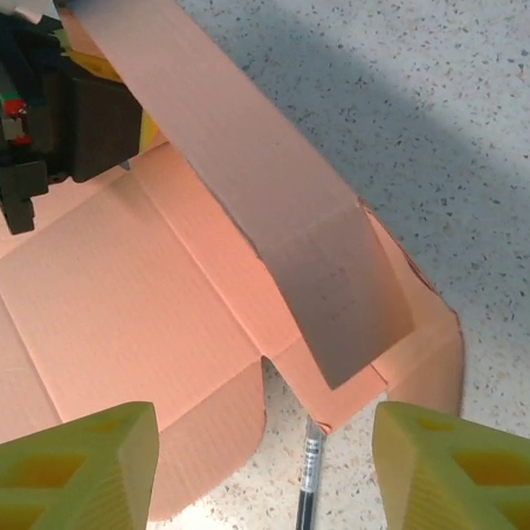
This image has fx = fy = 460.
Looking across the image horizontally, which side of the paper box located at x=205, y=261 are the gripper fingers on?
a: left
b: right
b
Someone wants to drag the pen located at x=311, y=474 to the paper box located at x=205, y=261. Do they drag it right or left in the picture?
a: left
b: right
a
Should the gripper move down or up in the image to line up with the pen located at x=311, y=474?
a: down
b: up
a
Up or down: where is the paper box located at x=205, y=261 in the image relative to the pen located at x=311, y=474?
a: up
b: down
a
